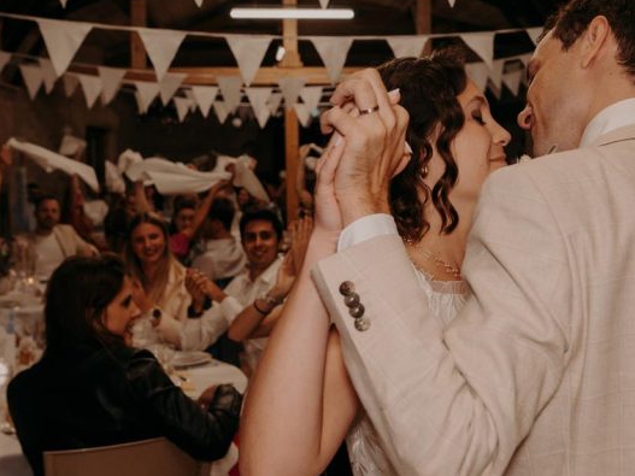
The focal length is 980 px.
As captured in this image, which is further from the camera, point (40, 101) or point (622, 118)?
point (40, 101)

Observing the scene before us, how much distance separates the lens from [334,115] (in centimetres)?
112

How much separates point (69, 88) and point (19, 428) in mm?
9776

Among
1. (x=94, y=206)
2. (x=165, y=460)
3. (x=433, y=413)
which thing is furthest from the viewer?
(x=94, y=206)

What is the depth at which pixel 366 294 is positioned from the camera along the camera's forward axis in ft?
3.26

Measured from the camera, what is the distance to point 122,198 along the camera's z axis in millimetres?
9212

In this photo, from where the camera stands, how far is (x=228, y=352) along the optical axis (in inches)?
194

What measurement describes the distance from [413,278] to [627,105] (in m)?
0.36

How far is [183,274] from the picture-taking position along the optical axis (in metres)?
4.94

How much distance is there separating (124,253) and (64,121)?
9.14 m

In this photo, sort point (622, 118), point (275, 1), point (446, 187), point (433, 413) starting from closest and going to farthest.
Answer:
point (433, 413)
point (622, 118)
point (446, 187)
point (275, 1)

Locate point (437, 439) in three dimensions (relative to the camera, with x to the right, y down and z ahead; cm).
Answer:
(11, 19, 92)

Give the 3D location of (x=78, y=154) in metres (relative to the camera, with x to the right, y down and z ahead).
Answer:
(-2.34, -0.81, 9.96)

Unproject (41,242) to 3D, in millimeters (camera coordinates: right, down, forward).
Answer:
(-2048, 42, 7522)

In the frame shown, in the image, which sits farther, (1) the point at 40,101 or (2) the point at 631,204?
(1) the point at 40,101

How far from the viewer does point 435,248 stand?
1558 millimetres

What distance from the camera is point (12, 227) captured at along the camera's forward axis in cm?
1137

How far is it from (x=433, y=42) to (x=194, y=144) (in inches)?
356

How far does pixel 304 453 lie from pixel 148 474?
157cm

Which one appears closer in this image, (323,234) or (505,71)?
(323,234)

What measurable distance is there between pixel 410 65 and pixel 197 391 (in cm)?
248

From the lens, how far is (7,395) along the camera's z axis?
2787 millimetres

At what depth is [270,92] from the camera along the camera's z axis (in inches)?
500
